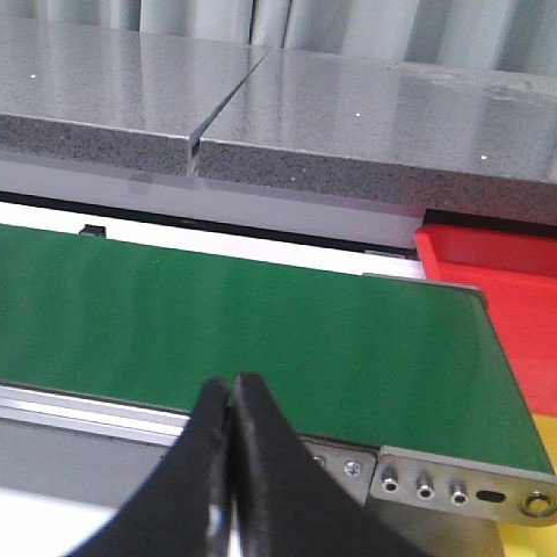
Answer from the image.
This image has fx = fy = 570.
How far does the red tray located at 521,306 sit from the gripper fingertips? about 44.2 cm
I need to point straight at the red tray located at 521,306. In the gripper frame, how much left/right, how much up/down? right: 24.2 cm; down: 13.2 cm
